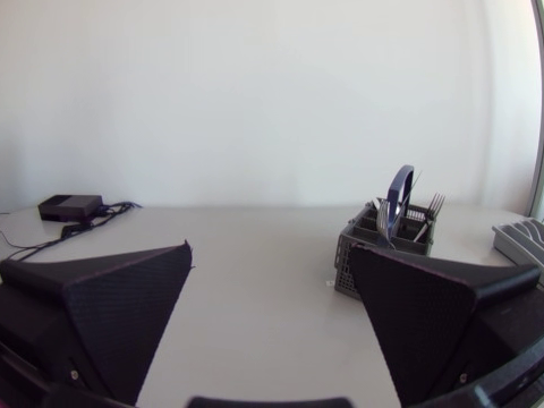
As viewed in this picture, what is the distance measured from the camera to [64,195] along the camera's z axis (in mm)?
703

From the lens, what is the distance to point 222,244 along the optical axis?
60.0cm

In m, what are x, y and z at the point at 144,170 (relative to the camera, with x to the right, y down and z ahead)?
(-0.411, -0.103, 0.753)

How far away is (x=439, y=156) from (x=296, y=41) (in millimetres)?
645

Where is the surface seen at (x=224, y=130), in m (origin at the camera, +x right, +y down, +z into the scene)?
(-0.139, -0.214, 0.726)

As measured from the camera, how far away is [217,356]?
30.6 centimetres

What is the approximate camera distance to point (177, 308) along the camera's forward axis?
38.9cm

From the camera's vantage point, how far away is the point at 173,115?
69.6cm

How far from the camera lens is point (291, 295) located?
43.7cm

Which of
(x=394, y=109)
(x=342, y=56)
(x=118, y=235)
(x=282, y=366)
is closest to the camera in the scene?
(x=282, y=366)

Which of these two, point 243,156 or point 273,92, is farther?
point 243,156

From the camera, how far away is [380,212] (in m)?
0.346

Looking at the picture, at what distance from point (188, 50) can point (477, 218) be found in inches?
43.39

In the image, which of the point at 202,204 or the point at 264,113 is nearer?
the point at 264,113

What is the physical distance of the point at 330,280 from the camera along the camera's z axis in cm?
47.3

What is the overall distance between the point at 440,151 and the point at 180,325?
0.953 metres

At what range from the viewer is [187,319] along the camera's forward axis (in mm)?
369

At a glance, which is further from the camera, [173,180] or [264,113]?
[173,180]

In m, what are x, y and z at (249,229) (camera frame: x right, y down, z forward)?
(-0.058, 0.067, 0.671)

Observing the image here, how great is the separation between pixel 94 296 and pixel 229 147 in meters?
0.728

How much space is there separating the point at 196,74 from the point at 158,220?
1.461 ft

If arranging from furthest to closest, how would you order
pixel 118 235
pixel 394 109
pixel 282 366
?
pixel 394 109 → pixel 118 235 → pixel 282 366

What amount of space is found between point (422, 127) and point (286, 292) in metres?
0.716
